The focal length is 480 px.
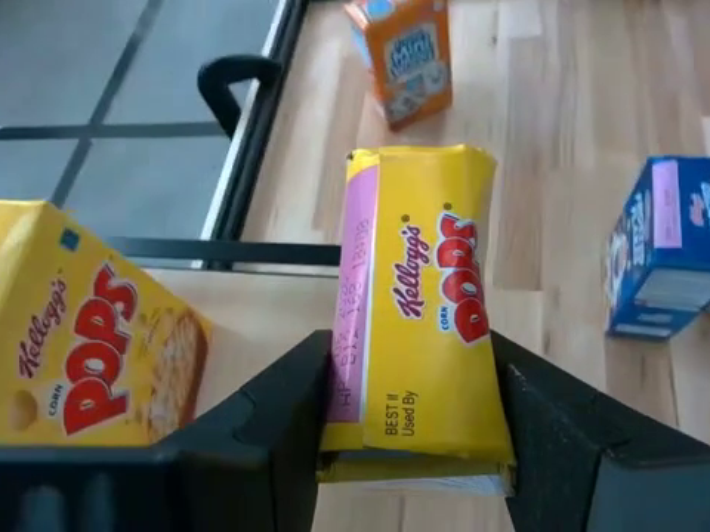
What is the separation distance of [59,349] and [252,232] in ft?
1.024

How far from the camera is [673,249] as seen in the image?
0.809 ft

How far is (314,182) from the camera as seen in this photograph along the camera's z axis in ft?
1.580

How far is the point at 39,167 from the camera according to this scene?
197.0 cm

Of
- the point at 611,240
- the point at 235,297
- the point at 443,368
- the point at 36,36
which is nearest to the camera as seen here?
the point at 443,368

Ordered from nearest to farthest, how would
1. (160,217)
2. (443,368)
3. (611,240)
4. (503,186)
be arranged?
(443,368) → (611,240) → (503,186) → (160,217)

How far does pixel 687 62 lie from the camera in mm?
443

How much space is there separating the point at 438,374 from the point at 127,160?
2036 mm

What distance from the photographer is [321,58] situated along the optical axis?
1.835ft

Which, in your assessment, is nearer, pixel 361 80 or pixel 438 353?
pixel 438 353

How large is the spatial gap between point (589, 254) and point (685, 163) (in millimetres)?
130

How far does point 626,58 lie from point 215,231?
434mm

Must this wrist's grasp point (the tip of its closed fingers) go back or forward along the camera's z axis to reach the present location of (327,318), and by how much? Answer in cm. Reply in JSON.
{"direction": "forward", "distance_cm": 13.9}

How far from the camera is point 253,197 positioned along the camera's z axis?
0.491 meters

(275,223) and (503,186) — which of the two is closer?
(503,186)

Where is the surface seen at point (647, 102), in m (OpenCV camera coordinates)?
(0.269, -0.151, 0.434)

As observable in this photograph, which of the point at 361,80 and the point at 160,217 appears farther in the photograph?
the point at 160,217

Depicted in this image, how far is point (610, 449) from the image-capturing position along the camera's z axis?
0.057 m

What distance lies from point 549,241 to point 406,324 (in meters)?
0.348

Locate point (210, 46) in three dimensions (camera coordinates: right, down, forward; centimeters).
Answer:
(-62.2, -94.7, 207.7)

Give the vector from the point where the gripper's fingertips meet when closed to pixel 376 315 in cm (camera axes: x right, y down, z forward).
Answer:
(-0.9, -1.1, -2.2)

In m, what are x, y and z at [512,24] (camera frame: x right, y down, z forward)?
(0.171, -0.263, 0.515)

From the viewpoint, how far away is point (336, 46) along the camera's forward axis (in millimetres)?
562

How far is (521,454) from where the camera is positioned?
0.258 feet

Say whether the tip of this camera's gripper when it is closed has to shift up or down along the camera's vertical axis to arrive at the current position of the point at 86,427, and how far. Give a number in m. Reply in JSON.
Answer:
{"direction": "down", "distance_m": 0.039}

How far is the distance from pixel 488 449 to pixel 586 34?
0.534 m

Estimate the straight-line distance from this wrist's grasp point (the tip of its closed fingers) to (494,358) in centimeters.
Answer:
2.5
